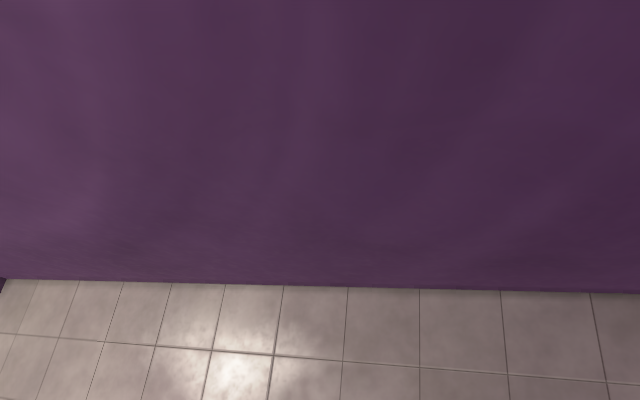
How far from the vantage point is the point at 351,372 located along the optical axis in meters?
1.605

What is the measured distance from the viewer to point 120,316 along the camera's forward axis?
6.702 feet

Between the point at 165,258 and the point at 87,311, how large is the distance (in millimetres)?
801

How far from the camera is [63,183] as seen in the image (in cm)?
111.6

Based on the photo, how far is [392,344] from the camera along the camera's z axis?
63.28 inches

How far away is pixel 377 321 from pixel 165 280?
1057 millimetres

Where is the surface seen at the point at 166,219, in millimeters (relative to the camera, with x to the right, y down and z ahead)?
(-477, 61, 1276)

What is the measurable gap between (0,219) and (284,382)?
1207mm

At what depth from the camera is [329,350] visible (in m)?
1.668

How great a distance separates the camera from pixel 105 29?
60.9 centimetres

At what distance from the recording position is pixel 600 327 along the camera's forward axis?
1.432 metres

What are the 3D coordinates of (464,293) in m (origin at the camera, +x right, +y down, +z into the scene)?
(0.568, 0.368, 1.615)

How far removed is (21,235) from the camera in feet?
5.219

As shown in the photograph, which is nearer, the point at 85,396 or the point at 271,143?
the point at 271,143

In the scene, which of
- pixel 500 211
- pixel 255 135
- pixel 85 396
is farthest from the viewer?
pixel 85 396

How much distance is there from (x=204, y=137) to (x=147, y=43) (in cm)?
24.4

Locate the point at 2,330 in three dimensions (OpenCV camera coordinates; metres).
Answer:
(-1.722, 0.708, 2.227)

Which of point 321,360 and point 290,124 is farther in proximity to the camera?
point 321,360

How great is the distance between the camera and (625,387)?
1.337 m

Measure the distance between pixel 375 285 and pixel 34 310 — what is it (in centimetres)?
186.9

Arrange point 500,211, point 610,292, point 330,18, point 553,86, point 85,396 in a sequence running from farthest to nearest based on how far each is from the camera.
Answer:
point 85,396 → point 610,292 → point 500,211 → point 553,86 → point 330,18

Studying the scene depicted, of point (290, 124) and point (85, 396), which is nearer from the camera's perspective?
point (290, 124)

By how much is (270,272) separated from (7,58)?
1181mm
